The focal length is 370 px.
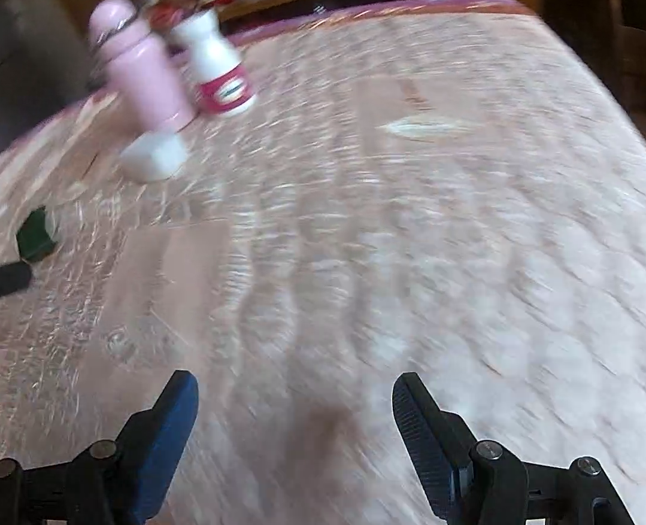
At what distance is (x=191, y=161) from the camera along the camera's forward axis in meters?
0.30

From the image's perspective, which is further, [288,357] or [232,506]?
[288,357]

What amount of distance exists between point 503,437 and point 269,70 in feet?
1.40

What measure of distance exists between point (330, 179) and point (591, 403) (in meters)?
0.19

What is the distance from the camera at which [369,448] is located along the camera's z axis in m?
0.13

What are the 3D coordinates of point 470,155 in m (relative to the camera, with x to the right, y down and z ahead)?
(0.096, -0.069, 0.216)

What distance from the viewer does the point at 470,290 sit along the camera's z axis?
0.527ft

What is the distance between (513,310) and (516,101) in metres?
0.19

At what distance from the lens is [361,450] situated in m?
0.13

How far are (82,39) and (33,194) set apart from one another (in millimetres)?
1755

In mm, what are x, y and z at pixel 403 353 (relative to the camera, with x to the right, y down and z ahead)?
(34, 38, 151)

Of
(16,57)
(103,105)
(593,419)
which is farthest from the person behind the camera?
(16,57)

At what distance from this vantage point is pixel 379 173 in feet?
0.74

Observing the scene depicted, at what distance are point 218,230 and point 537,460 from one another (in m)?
0.22

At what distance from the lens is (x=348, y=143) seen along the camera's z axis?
9.99 inches

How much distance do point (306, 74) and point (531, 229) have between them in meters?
0.29

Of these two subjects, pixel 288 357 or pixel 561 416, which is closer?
pixel 561 416

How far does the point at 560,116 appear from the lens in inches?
8.74

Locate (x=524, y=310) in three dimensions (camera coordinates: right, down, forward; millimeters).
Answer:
(91, 21, 147)

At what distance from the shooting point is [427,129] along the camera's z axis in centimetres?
24.4

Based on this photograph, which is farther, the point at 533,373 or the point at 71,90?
the point at 71,90

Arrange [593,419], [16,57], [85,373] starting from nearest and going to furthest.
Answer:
[593,419], [85,373], [16,57]

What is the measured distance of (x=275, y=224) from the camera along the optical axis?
0.22m
